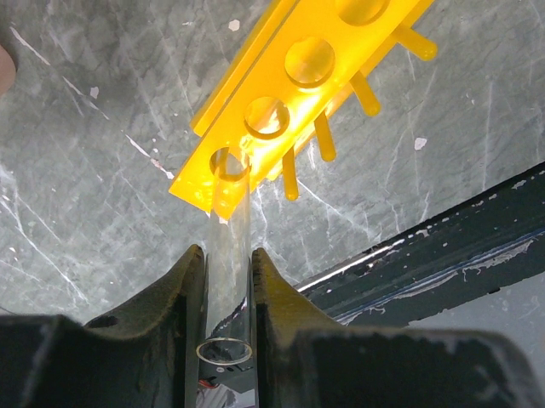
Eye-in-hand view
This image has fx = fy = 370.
Question: how far to the thin tube from the fingertips
Answer: 4.4cm

